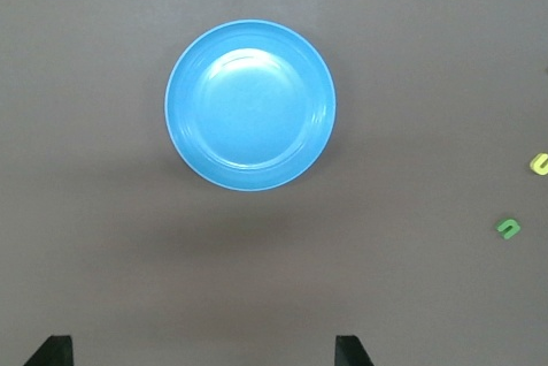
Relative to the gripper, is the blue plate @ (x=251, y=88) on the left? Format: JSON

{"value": false}

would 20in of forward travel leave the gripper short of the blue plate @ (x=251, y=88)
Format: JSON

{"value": false}

